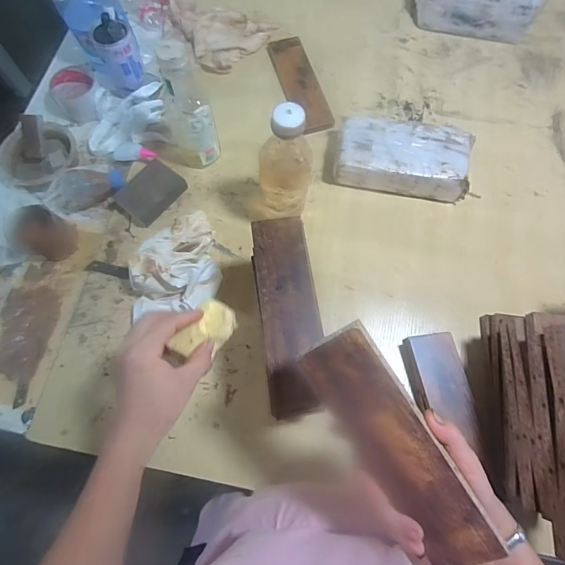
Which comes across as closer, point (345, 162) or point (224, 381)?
point (224, 381)

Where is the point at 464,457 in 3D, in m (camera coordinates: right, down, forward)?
(0.141, 0.136, 0.293)

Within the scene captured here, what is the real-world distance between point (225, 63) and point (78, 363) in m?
0.58

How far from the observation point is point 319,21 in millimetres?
763

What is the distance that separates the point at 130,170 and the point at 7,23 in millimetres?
1374

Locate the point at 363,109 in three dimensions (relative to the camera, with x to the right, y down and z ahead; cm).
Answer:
(15.0, -31.9, 69.7)

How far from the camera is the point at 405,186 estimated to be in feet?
1.98

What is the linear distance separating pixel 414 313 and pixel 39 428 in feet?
1.83

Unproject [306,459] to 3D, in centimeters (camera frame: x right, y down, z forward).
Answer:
(3.2, 24.3, 51.9)

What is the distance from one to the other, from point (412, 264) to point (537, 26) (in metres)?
0.58

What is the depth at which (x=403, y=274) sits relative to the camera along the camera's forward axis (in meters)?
0.59

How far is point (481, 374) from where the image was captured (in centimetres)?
53.5

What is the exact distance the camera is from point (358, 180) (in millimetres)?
614

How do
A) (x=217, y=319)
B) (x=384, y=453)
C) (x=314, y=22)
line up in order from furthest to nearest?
(x=314, y=22)
(x=217, y=319)
(x=384, y=453)

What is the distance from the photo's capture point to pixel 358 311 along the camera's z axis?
1.849 feet

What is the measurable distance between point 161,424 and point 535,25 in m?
0.97

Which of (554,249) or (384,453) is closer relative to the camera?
(384,453)

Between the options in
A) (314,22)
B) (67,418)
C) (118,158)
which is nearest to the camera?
(67,418)

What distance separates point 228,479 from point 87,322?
1.013 feet

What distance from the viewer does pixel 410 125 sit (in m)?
0.60

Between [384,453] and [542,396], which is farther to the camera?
[542,396]

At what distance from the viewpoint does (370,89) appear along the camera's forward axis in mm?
709

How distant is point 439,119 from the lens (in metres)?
0.68
